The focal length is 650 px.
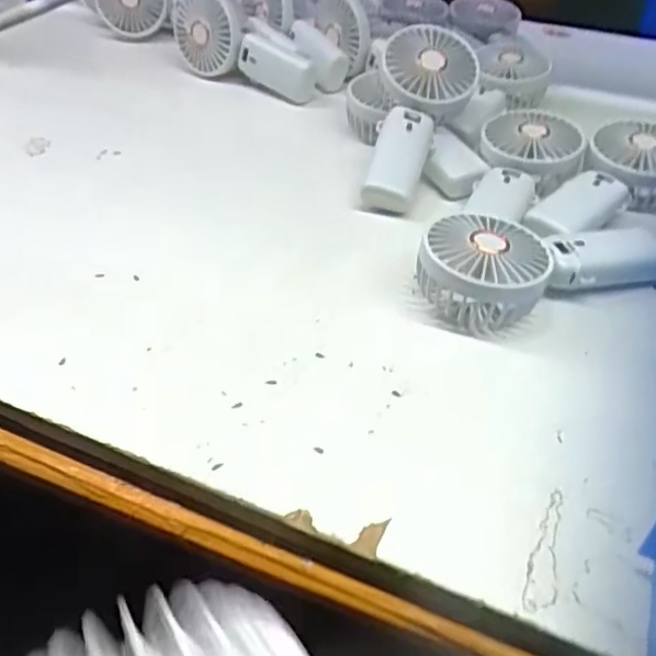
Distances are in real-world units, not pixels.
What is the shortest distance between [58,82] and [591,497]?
0.742 m

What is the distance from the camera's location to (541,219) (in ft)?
1.719

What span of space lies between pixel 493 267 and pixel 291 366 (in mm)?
148

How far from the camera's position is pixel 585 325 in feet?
1.505

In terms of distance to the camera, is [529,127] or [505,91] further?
[505,91]

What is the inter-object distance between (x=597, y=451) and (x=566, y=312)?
0.126 m

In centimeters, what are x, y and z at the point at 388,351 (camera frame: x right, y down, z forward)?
(4.0, 1.6, 42.7)

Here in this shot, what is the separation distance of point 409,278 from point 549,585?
9.43 inches

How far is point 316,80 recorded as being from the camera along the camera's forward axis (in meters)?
0.733

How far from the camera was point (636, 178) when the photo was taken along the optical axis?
0.557 metres

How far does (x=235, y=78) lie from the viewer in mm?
770

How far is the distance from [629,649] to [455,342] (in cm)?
20.3

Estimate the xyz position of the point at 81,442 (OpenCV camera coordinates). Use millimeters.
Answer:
(-144, 67, 380)

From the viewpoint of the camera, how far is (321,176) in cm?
67.3

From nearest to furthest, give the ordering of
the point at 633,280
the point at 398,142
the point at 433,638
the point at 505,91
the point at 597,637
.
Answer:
the point at 597,637 → the point at 433,638 → the point at 633,280 → the point at 398,142 → the point at 505,91

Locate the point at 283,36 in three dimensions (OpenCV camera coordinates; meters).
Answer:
(-0.053, -0.346, 0.771)

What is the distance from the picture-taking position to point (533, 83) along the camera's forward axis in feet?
2.347

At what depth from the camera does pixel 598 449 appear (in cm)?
37.5

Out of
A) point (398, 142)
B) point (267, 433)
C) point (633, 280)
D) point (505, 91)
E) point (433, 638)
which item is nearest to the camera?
point (433, 638)

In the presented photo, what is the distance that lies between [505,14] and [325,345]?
65.2cm

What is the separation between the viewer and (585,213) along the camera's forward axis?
0.532 m

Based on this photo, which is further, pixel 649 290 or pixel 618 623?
pixel 649 290

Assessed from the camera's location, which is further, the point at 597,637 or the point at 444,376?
the point at 444,376
